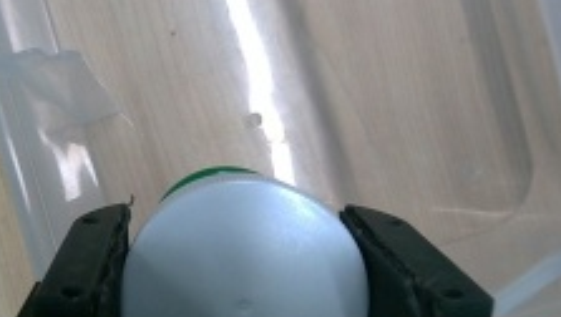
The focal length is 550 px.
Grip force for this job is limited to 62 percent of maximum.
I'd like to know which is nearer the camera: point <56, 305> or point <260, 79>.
Point <56, 305>, it seems.
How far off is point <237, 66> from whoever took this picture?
Looks like 22.8 cm.
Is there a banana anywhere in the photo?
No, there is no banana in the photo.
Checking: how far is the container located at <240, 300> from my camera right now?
8.3 cm, roughly.
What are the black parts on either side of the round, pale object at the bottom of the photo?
They are the fingers of the gripper.
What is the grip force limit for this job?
62 percent of maximum
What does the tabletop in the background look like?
Light wood grain
